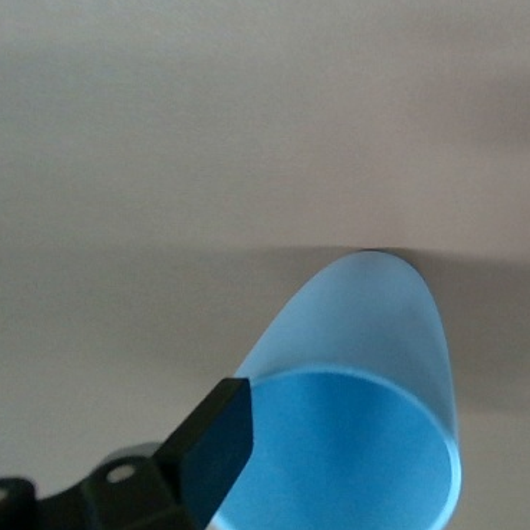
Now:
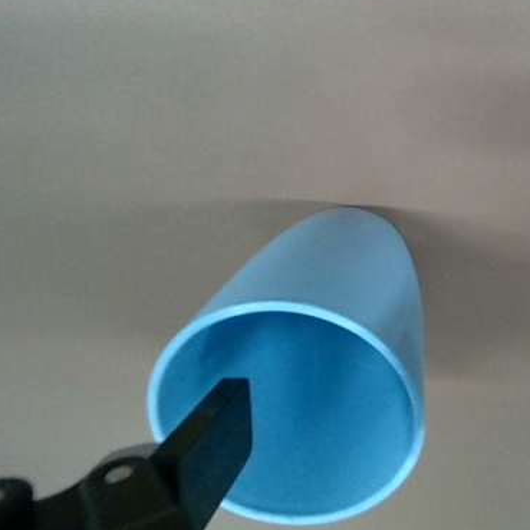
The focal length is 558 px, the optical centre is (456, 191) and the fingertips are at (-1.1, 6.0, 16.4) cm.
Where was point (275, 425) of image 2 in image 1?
[313, 474]
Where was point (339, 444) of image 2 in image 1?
[380, 492]
